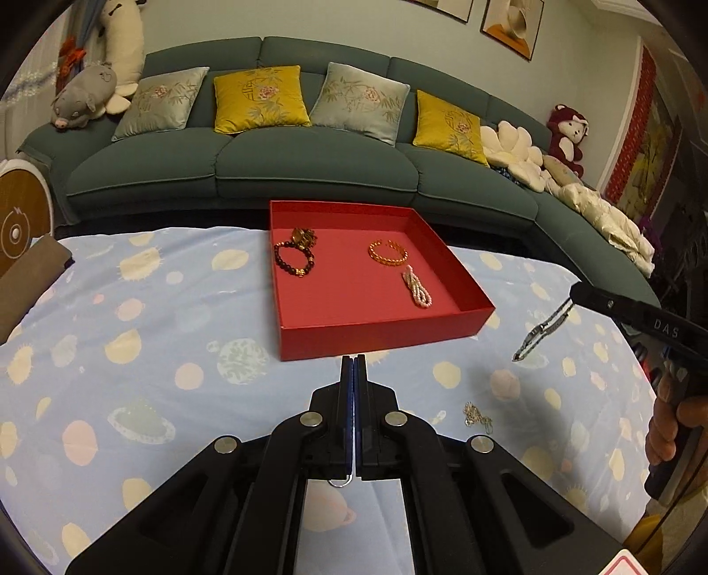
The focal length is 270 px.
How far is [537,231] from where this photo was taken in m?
1.077

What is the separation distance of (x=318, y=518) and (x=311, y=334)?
0.151m

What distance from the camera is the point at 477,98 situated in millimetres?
1260

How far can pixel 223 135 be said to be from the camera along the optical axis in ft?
2.780

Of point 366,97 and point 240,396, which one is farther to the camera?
point 366,97

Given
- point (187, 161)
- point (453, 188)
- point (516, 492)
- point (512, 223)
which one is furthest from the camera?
point (512, 223)

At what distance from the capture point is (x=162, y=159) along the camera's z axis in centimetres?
66.0

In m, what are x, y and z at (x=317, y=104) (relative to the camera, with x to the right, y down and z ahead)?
(-0.177, -0.898, 1.036)

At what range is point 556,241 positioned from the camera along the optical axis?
0.976 metres

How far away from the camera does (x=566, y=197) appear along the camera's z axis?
1.136 metres

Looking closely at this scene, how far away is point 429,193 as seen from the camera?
931mm

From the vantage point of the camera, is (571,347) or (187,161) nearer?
(571,347)

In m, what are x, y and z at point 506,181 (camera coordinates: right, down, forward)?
(0.730, -0.560, 1.095)

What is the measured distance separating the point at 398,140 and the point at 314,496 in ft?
4.582

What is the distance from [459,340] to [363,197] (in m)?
0.713

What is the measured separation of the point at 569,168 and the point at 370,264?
2.076m

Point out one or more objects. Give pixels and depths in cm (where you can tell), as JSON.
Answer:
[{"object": "pale blue cloth", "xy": [154, 353], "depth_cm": 21.3}, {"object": "dark bead bracelet", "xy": [294, 260]}, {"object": "pearl strand", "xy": [416, 289]}, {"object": "red tray", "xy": [380, 320]}, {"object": "silver ring", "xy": [341, 480]}, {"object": "loose silver chain", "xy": [477, 413]}]

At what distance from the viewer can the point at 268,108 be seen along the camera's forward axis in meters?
0.905
